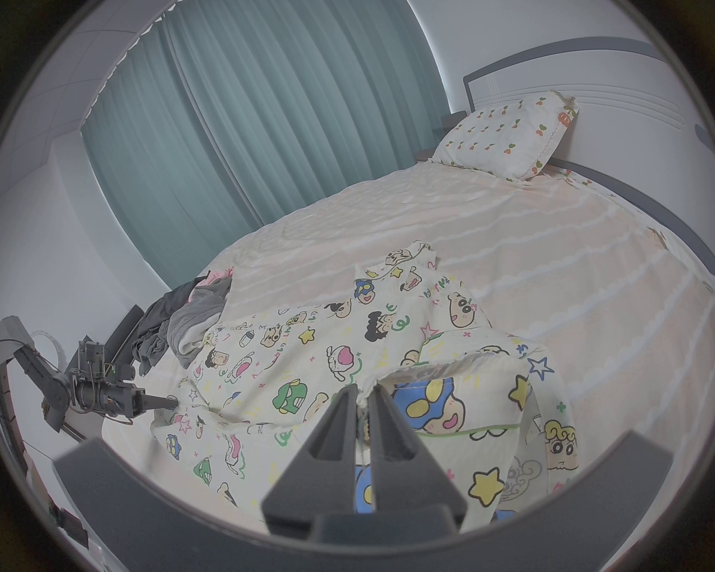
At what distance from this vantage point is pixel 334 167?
4.161 feet

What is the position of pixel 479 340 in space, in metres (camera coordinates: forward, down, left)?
(0.167, 0.053, -0.120)

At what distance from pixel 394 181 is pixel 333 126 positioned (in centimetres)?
74.7

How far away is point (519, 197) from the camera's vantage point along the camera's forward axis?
343 mm

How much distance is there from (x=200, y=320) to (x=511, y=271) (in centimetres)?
65.6

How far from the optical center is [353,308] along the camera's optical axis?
280 millimetres

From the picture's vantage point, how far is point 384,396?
7.6 centimetres

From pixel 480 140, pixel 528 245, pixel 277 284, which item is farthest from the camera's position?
pixel 480 140

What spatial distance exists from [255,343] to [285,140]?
1431 millimetres

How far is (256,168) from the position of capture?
1.215m

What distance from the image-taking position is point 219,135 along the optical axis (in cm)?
101.2

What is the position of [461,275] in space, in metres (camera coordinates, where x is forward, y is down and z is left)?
(0.259, -0.016, -0.152)

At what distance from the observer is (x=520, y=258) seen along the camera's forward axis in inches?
9.12

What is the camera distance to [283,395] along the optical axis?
0.217 m

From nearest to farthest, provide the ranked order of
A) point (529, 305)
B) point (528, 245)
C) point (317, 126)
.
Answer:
1. point (529, 305)
2. point (528, 245)
3. point (317, 126)

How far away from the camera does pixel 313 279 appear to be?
0.406 m

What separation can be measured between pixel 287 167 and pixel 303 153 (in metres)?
0.159

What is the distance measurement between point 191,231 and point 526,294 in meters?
2.243

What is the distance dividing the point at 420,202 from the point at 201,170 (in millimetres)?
1718

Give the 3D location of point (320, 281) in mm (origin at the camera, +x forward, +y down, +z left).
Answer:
(391, -11, 75)

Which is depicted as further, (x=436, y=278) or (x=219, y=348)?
(x=219, y=348)

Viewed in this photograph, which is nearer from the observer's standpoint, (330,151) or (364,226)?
(364,226)

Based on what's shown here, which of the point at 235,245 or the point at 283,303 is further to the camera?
the point at 235,245
